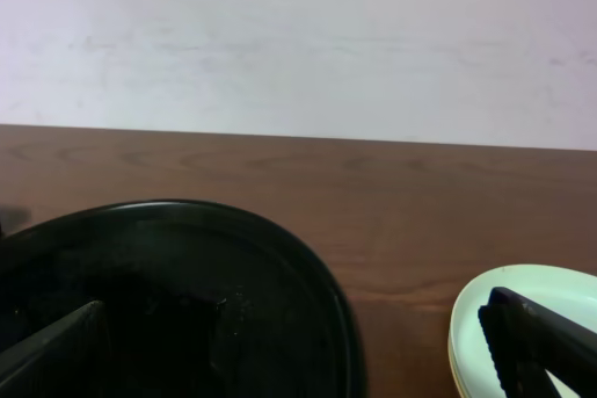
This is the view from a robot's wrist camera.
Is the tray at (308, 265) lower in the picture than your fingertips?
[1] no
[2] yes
[1] no
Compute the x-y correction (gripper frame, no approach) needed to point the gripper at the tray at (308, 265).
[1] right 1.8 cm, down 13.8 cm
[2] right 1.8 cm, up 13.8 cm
[1] right 1.8 cm, down 13.8 cm
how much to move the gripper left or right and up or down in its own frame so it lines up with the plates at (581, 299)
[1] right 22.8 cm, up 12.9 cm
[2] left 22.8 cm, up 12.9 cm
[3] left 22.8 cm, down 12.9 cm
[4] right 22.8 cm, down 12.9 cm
[4] right 22.8 cm, down 12.9 cm
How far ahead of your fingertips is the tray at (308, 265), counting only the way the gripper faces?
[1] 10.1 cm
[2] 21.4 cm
[2] 21.4 cm
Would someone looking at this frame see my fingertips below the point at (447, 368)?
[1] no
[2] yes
[1] no
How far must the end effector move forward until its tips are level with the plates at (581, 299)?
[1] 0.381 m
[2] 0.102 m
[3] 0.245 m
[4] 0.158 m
[4] 0.158 m
